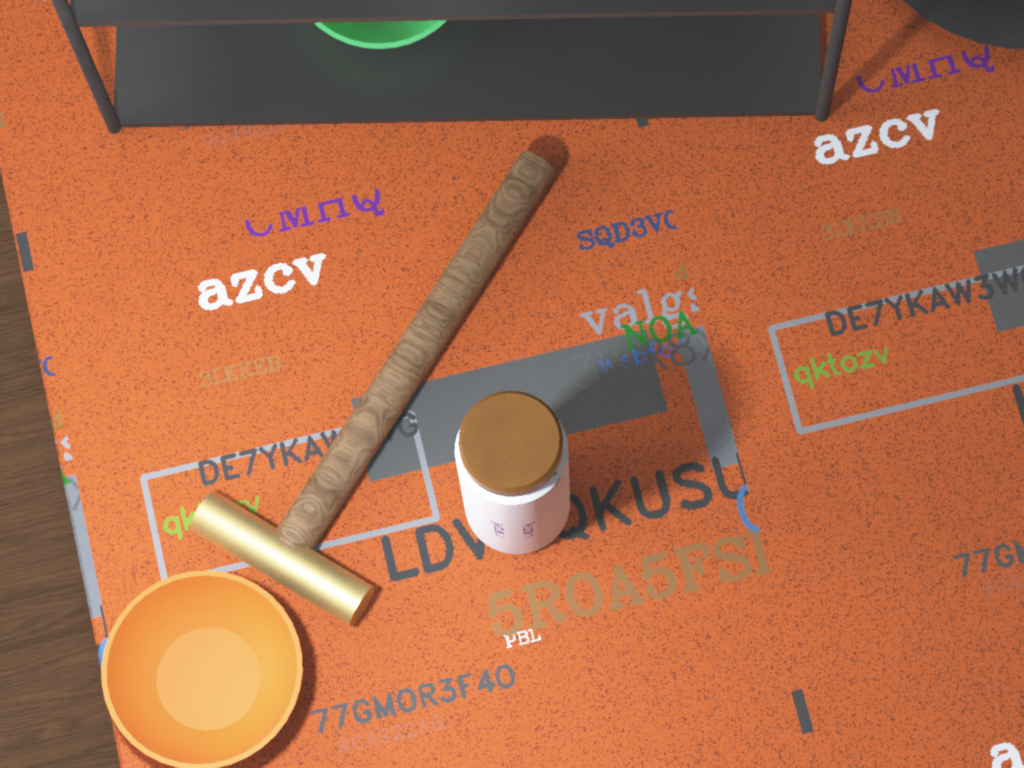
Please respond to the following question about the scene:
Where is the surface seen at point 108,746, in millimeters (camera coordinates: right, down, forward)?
(-319, 287, 2303)

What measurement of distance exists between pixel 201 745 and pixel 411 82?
0.423 meters

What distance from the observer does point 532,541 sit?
1667 millimetres

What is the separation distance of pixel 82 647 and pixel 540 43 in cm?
77.6

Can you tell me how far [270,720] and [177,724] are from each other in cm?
5.7

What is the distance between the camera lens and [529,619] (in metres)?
1.686

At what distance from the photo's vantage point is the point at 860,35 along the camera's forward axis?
178.3cm

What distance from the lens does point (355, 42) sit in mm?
1751

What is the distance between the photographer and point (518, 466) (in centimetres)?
156.3

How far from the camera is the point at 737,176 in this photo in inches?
69.27

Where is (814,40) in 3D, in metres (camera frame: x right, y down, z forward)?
(0.185, -0.210, 1.777)

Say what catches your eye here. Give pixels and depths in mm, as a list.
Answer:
- bowl (201,669): 1679 mm

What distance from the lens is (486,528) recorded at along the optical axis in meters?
1.650

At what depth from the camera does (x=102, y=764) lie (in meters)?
2.299

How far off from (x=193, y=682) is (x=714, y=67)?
0.486 m

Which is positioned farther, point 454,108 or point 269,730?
point 454,108
